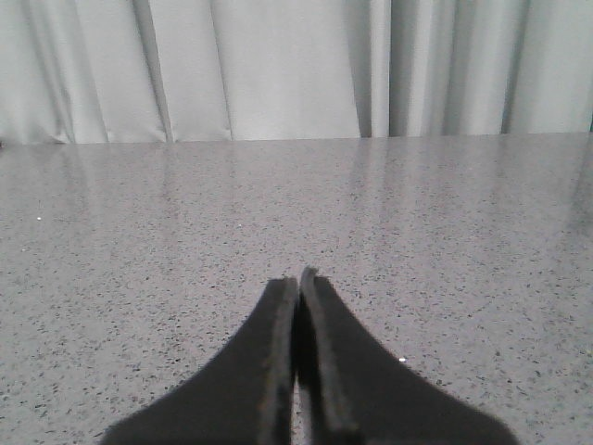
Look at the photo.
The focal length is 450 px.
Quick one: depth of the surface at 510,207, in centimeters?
Depth: 42.4cm.
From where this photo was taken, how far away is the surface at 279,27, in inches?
Looks like 24.2in.
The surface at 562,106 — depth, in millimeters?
I'd estimate 691mm.
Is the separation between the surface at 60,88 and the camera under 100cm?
yes
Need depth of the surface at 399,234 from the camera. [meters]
Roughly 0.374m.
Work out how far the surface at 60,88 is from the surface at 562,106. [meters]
About 0.735m, straight-line.
